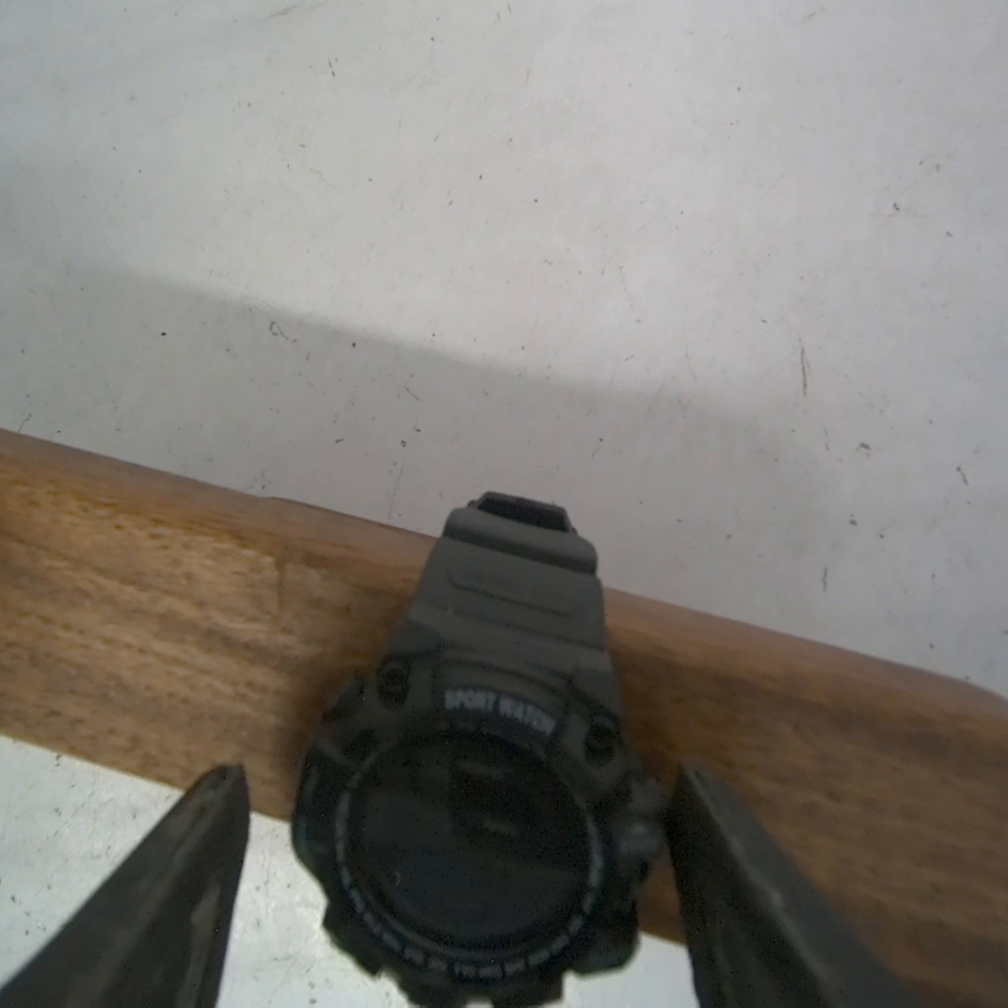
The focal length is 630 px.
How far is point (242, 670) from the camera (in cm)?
10.9
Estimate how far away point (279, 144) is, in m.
0.213
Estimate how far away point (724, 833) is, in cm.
8.0
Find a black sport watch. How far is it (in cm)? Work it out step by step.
Location: (480, 809)
Edges: (296, 809), (620, 719)
Apparent size = sqrt((620 - 296)^2 + (809 - 719)^2) = 336 px
Physical size ≈ 4.8 cm
Distance = focal length * physical size / apparent size = 630 * 4.8 / 336 = 9.0 cm
